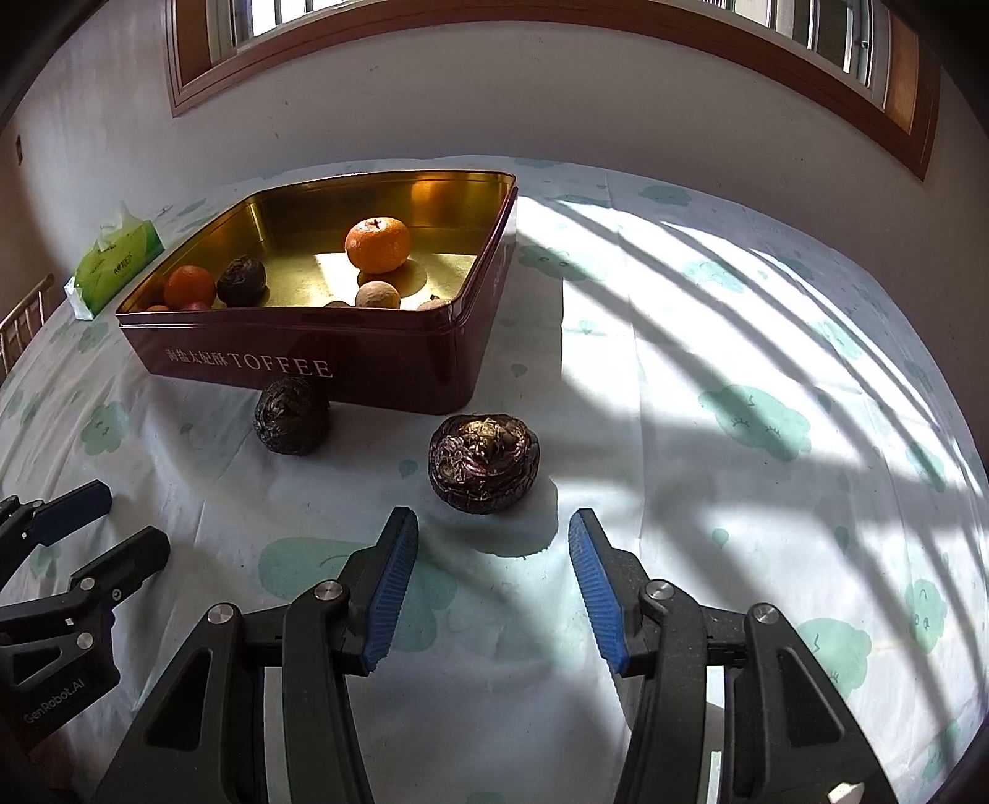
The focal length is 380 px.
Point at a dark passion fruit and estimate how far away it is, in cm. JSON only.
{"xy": [482, 459], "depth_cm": 11.8}
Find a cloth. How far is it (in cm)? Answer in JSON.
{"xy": [716, 383], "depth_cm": 16.9}
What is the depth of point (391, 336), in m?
0.127
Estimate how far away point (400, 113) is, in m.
0.456
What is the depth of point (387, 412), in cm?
15.7
